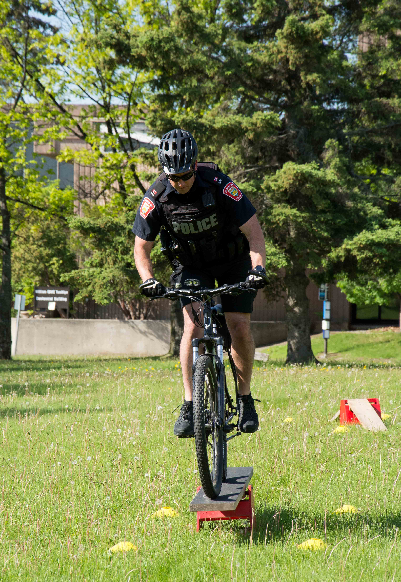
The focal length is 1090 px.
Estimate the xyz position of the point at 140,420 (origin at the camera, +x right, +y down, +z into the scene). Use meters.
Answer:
(-0.66, 1.43, 12.00)

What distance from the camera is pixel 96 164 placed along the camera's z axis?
3841 cm

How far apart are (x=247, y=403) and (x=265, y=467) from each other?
1.00 metres

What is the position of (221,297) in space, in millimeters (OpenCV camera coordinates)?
(152, 48, 7973)

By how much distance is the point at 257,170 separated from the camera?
28.3 metres

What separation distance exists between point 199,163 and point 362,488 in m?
2.61

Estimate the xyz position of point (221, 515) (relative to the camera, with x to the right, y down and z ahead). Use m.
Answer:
(0.12, 1.29, 6.23)

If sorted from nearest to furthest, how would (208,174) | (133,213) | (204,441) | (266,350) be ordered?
(204,441)
(208,174)
(133,213)
(266,350)

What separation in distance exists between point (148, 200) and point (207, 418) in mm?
1727

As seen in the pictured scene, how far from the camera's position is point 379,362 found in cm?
3650

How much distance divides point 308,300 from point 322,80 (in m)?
7.14

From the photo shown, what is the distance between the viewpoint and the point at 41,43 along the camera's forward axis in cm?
3644

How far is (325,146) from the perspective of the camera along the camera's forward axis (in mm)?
25594

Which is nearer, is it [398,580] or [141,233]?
[398,580]

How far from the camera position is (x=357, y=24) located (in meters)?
28.0

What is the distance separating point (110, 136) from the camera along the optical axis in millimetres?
35531

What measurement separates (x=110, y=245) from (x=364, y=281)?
29.9 ft

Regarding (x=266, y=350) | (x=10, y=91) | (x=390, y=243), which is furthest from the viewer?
(x=266, y=350)

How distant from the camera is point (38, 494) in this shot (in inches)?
290

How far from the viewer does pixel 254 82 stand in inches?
1111

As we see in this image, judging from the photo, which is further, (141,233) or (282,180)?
(282,180)

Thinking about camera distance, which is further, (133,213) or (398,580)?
(133,213)

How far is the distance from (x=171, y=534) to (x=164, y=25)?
3061 centimetres
